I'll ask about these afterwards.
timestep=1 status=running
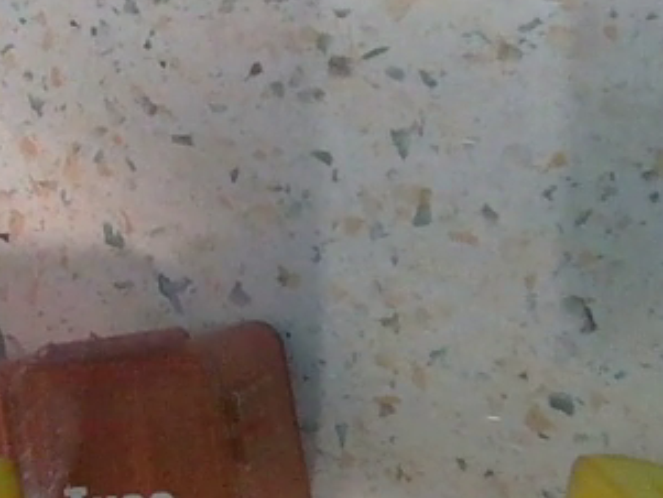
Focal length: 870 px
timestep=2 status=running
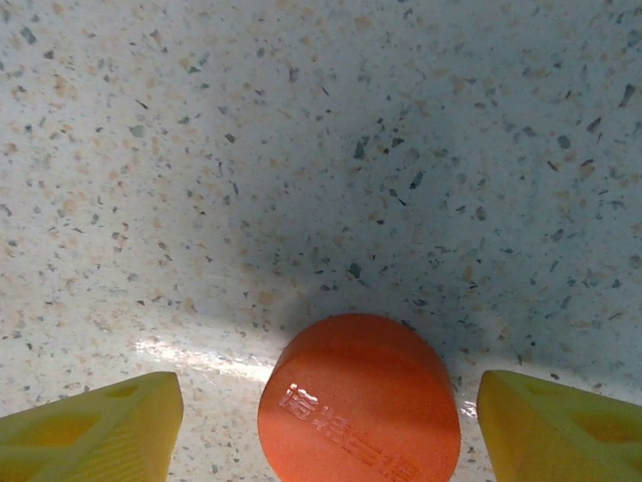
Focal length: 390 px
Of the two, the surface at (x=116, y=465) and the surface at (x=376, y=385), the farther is the surface at (x=376, y=385).
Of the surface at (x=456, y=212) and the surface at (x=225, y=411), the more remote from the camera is the surface at (x=225, y=411).
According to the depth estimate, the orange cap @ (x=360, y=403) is 93 millimetres from the camera.
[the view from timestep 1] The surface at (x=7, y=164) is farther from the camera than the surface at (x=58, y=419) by 27 millimetres.
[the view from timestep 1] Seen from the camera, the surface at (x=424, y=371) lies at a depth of 108 millimetres.
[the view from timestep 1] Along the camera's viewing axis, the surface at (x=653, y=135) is 97 millimetres out.
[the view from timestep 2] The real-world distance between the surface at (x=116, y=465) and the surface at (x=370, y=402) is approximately 54 millimetres.
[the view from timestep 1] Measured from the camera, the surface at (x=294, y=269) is 113 millimetres away.
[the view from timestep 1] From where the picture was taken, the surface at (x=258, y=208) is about 114 millimetres away.
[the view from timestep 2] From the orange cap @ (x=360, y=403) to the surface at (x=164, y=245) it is 70 millimetres.
